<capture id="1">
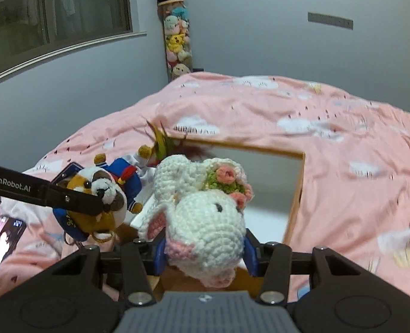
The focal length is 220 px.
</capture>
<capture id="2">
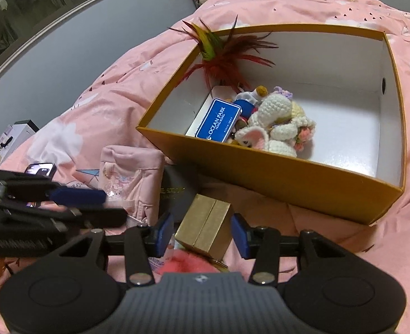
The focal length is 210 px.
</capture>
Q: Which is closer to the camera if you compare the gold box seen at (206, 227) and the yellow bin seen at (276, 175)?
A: The closer one is the yellow bin.
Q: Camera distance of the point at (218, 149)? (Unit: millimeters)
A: I'd say 194 mm.
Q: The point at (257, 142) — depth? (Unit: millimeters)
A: Maybe 235 mm.
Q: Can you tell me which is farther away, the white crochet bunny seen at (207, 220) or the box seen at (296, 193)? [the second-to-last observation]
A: That would be the box.
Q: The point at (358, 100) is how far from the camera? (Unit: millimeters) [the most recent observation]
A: Depth: 247 mm.
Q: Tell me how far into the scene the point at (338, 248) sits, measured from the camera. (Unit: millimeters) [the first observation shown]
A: About 296 mm from the camera.
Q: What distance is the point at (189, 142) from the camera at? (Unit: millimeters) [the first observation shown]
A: Roughly 446 mm from the viewpoint.
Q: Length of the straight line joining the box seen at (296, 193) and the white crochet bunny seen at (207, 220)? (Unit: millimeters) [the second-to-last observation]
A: They're about 213 mm apart.
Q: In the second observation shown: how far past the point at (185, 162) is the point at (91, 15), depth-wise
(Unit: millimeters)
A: Approximately 744 mm.
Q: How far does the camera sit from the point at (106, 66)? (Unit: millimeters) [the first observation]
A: Roughly 1584 mm.
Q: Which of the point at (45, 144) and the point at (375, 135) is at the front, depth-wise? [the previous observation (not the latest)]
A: The point at (375, 135), it seems.
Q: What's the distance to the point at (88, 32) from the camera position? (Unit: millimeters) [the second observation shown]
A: 1067 mm from the camera.
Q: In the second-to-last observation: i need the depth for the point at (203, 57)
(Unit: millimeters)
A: I'd estimate 2198 mm.
